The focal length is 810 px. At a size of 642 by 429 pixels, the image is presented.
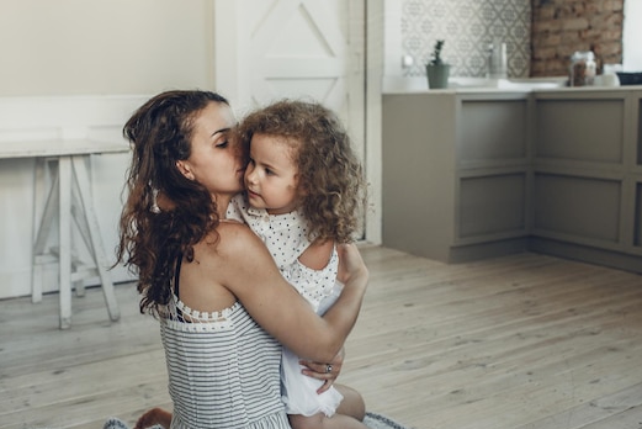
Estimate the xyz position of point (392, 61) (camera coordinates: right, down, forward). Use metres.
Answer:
(0.43, -0.93, 4.88)

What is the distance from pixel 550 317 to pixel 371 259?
4.60 feet

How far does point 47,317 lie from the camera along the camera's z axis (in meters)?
3.51

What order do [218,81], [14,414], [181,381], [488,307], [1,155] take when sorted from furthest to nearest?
[218,81], [488,307], [1,155], [14,414], [181,381]

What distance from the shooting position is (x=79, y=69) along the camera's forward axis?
3868 millimetres

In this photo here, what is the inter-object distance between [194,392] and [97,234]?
6.79ft

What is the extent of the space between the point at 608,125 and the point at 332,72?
5.22 ft

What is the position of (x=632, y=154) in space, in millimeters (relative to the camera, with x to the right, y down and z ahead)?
(1582, -303, 4135)

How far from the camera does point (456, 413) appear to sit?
241 centimetres

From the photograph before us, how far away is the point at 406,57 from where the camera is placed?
195 inches

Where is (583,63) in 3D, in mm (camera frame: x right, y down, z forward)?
(1530, -880, 4746)

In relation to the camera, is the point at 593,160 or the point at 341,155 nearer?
the point at 341,155

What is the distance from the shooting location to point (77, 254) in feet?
12.8

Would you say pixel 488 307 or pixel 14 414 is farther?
pixel 488 307

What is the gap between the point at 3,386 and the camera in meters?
2.67

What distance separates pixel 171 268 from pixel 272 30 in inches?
131

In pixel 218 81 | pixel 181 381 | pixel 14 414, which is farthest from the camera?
pixel 218 81

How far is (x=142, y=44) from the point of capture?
402 centimetres

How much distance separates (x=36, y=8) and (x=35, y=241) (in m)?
1.09

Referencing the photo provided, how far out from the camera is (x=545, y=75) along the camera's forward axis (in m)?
5.48

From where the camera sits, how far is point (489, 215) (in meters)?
4.59

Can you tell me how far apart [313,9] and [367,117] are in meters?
0.72

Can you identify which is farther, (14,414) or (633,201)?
(633,201)
